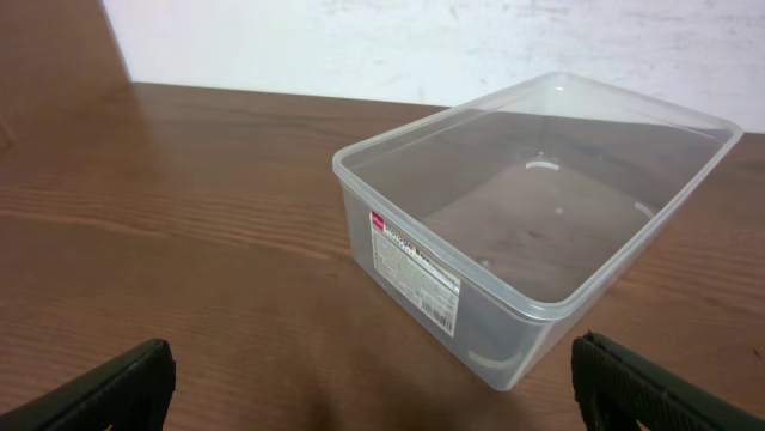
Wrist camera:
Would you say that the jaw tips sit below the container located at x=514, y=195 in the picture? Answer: Yep.
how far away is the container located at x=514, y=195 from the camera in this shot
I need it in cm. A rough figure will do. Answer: In this image, the depth of the container located at x=514, y=195 is roughly 42 cm.
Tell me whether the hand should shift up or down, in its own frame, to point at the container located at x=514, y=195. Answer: To aim directly at the container located at x=514, y=195, the end effector must shift, in its own frame, down.
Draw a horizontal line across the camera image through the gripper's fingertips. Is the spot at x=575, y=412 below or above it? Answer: The spot at x=575, y=412 appears below the gripper's fingertips in the camera image.
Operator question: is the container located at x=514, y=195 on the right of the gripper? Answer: yep
